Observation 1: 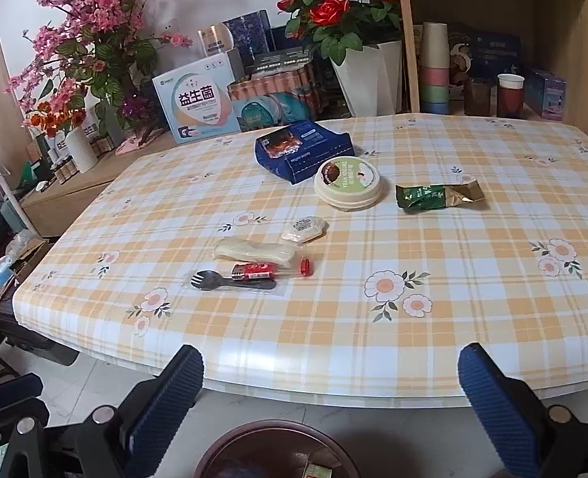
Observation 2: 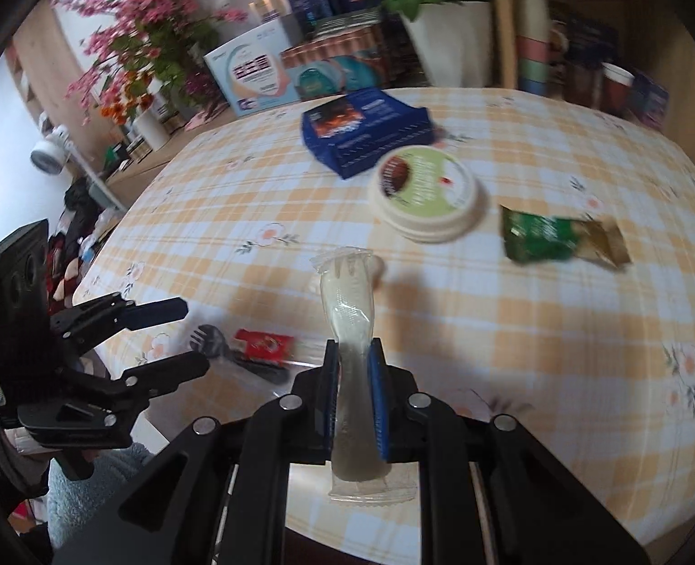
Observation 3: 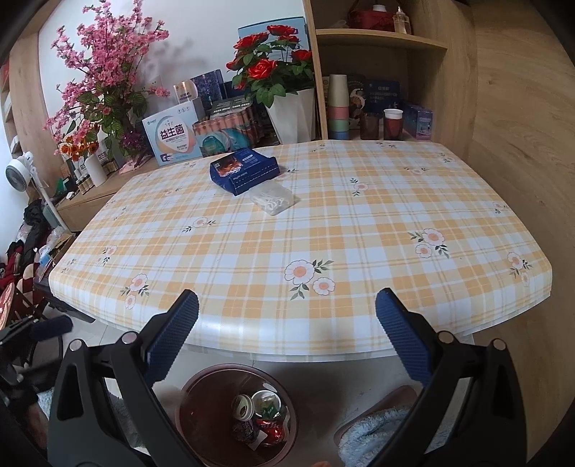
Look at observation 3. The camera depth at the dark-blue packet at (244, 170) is 447mm.
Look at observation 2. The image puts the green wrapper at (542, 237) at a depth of 161mm.
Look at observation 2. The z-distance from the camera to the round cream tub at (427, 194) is 193mm.
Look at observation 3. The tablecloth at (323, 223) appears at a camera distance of 352mm.
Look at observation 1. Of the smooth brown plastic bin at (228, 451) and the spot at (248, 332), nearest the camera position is the spot at (248, 332).
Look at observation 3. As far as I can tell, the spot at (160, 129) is 726mm from the camera.
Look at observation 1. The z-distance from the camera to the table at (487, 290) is 257mm.
